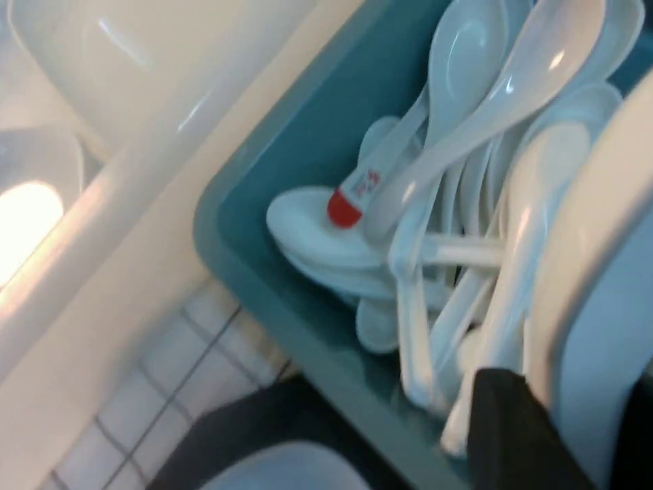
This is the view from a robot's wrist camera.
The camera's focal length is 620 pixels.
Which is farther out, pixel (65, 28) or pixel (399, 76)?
pixel (65, 28)
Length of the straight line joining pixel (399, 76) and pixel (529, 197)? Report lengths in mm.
approximately 127 millimetres
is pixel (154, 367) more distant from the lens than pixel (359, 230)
yes
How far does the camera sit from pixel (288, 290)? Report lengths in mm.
approximately 304 millimetres
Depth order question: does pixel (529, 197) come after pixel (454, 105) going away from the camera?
no
